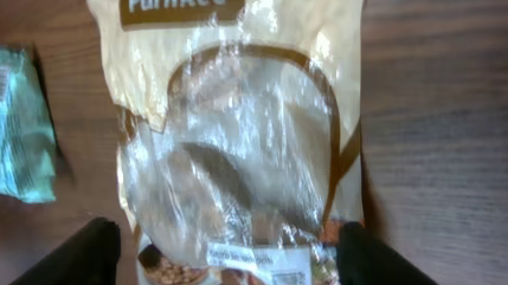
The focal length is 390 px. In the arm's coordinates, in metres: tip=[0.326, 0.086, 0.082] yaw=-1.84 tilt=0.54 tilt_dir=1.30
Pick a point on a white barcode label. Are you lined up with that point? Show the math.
White barcode label: at (280, 265)
Spot straight below the gripper: (338, 112)
Offset right in the image ≈ -0.009 m
Offset up in the image ≈ -0.066 m
Image right, in the arm's axes = (cos(yaw), sin(yaw)) = (cos(-1.84), sin(-1.84)) = (-0.266, -0.964)
Image up, in the arm's axes = (-sin(yaw), cos(yaw)) = (0.964, -0.266)
Move = offset right × image right + offset up × image up = -0.009 × (-0.266, -0.964) + (-0.066) × (0.964, -0.266) = (-0.061, 0.026) m
New position = tip + move = (0.326, 0.086) + (-0.061, 0.026) = (0.265, 0.112) m
Distance to move = √((-0.061)² + 0.026²) = 0.066 m
Lined up (within 0.02 m)? 0.066 ≥ 0.02, so no
